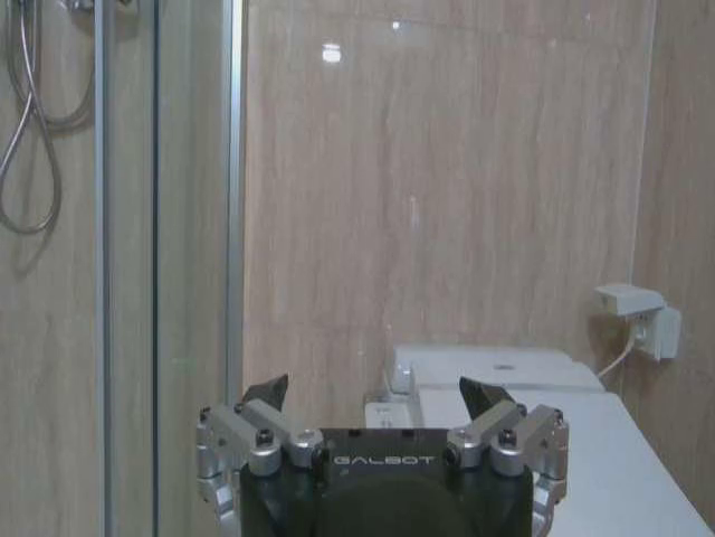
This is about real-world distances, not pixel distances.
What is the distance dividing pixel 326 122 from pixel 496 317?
1.880ft

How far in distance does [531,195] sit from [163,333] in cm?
88.0

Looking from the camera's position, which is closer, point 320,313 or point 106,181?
point 106,181

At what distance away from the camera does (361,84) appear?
2.949 ft

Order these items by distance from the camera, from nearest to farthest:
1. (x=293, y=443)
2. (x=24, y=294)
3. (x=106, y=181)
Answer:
1. (x=293, y=443)
2. (x=106, y=181)
3. (x=24, y=294)

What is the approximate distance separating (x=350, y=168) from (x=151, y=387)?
58.6 cm

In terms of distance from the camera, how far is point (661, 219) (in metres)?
0.912

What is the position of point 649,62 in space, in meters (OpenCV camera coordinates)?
(0.790, -0.427, 0.956)

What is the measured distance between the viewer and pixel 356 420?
34.98 inches

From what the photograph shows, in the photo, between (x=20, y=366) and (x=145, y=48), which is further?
(x=20, y=366)

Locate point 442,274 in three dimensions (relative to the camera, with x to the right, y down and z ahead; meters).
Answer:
(0.220, 0.001, 0.927)

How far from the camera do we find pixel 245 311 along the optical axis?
860mm

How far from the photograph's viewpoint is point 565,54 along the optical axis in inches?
37.14

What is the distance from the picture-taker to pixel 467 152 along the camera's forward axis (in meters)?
0.931

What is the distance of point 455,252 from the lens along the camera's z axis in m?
0.930

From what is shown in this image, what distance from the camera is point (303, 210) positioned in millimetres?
883

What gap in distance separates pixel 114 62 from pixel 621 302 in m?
1.058

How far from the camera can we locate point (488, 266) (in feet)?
3.080

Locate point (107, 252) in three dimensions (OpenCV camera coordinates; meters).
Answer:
(-0.292, -0.019, 0.424)

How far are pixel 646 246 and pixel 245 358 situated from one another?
106.2 cm

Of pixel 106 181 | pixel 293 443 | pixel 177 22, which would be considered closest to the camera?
pixel 293 443

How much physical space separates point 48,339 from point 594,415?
116.7 cm

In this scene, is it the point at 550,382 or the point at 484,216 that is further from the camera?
the point at 484,216
